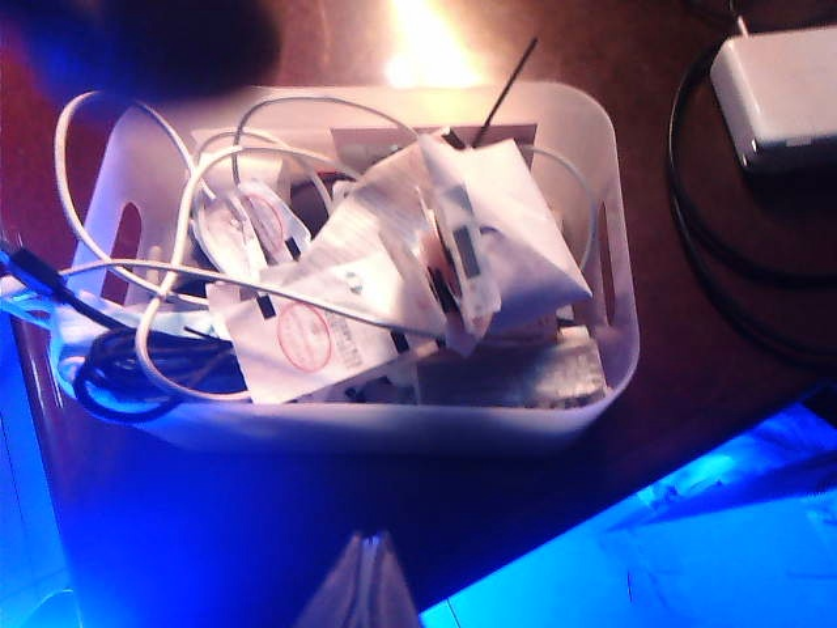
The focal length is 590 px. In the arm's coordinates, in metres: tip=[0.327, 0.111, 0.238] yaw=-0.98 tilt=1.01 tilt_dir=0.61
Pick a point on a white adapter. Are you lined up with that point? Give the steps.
White adapter: at (778, 98)
Going straight down, the gripper lands at: (421, 584)
Gap right in the image ≈ 0.193 m
Gap up in the image ≈ 0.244 m
Image right, in the arm's axes = (cos(yaw), sin(yaw)) = (cos(-0.98), sin(-0.98)) = (0.557, -0.830)
Image up, in the arm's axes = (-sin(yaw), cos(yaw)) = (0.830, 0.557)
Move = gap right * image right + gap up * image up = 0.193 * (0.557, -0.830) + 0.244 * (0.830, 0.557) = (0.310, -0.024) m
New position = tip + move = (0.327, 0.111) + (0.310, -0.024) = (0.637, 0.087) m
Distance to move = sqrt(0.310^2 + (-0.024)^2) = 0.311 m
Lined up (within 0.02 m)? 0.311 >= 0.02, so no
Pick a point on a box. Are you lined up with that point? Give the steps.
Box: at (576, 419)
Going straight down, the gripper lands at: (421, 584)
Gap right in the image ≈ 0.059 m
Gap up in the image ≈ 0.054 m
Image right, in the arm's axes = (cos(yaw), sin(yaw)) = (cos(-0.98), sin(-0.98)) = (0.557, -0.830)
Image up, in the arm's axes = (-sin(yaw), cos(yaw)) = (0.830, 0.557)
Move = gap right * image right + gap up * image up = 0.059 * (0.557, -0.830) + 0.054 * (0.830, 0.557) = (0.078, -0.019) m
New position = tip + move = (0.327, 0.111) + (0.078, -0.019) = (0.405, 0.092) m
Distance to move = sqrt(0.078^2 + (-0.019)^2) = 0.080 m
Lined up (within 0.02 m)? 0.080 >= 0.02, so no
